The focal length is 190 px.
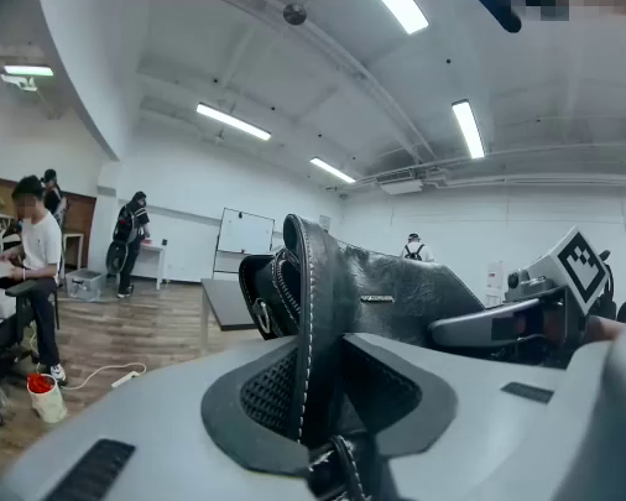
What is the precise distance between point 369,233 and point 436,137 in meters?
2.959

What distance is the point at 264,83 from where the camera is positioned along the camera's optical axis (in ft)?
7.408

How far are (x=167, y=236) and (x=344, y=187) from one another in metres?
4.629

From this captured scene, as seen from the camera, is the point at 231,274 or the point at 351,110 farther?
the point at 231,274

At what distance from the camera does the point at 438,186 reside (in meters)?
3.321

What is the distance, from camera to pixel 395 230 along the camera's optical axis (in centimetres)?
452.3

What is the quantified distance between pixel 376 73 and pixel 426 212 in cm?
317.8

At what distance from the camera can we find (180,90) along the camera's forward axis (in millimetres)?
2187

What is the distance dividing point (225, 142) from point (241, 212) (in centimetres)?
162.5

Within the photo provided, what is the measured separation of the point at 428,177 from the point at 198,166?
489.4 cm

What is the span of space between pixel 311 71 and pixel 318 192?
11.528 feet

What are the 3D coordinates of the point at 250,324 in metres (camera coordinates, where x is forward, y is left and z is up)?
(0.688, 0.243, -0.289)

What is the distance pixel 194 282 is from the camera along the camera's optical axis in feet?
12.055

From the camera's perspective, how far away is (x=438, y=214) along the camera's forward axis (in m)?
3.705

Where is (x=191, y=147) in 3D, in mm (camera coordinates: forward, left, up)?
(3268, 2616, 2140)

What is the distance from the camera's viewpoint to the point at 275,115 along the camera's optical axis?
9.646 feet

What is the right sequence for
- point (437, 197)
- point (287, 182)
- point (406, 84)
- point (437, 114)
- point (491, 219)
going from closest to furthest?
point (406, 84) < point (437, 114) < point (491, 219) < point (437, 197) < point (287, 182)

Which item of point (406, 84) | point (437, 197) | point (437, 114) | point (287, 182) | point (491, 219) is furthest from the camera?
point (287, 182)

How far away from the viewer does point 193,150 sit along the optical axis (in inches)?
130.36

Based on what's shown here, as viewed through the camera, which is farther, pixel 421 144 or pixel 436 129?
pixel 421 144

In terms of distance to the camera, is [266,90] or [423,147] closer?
[266,90]

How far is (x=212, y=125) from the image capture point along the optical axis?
122.49 inches

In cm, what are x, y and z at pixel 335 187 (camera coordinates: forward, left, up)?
(526.3, -66.4, 186.0)
